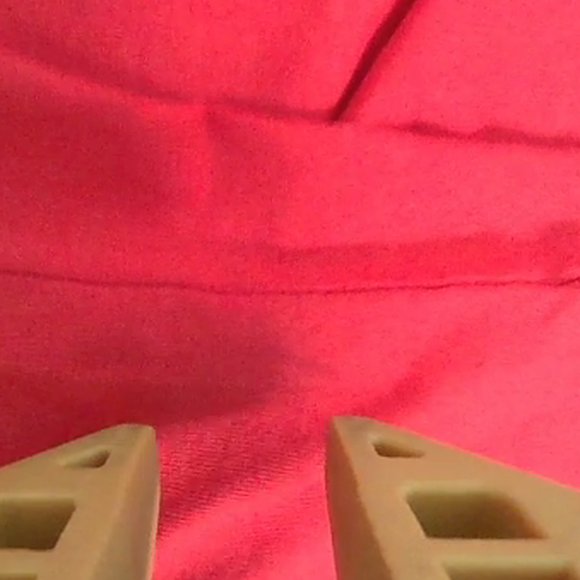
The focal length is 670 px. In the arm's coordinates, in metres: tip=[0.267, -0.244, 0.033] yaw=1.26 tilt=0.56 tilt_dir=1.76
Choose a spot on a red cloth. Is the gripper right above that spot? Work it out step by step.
Red cloth: at (29, 192)
Spot straight below the gripper: (196, 408)
Gap right in the image: about -0.024 m
Gap up in the image: about 0.035 m
Image right, in the arm's axes = (cos(yaw), sin(yaw)) = (cos(1.26), sin(1.26)) = (0.306, 0.952)
Image up, in the arm's axes = (-sin(yaw), cos(yaw)) = (-0.952, 0.306)
Move = gap right * image right + gap up * image up = -0.024 * (0.306, 0.952) + 0.035 * (-0.952, 0.306) = (-0.041, -0.012) m
Target = tip + move = (0.267, -0.244) + (-0.041, -0.012) = (0.226, -0.256) m
Distance to move = sqrt((-0.041)^2 + (-0.012)^2) = 0.043 m
Lined up (within 0.02 m)? 0.043 >= 0.02, so no
